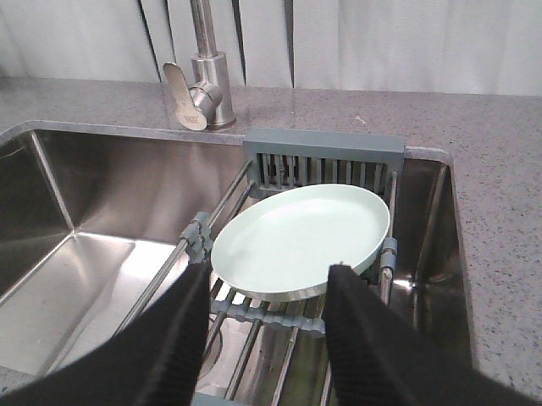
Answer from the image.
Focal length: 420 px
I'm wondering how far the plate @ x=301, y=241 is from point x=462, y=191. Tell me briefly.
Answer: The direct distance between point x=462, y=191 and the plate @ x=301, y=241 works out to 16.5 centimetres.
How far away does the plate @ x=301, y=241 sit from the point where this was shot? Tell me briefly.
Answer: The plate @ x=301, y=241 has a depth from the camera of 44.4 centimetres.
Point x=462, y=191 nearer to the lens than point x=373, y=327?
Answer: nope
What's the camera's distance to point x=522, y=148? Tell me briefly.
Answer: In camera coordinates, point x=522, y=148 has a depth of 46.3 centimetres.
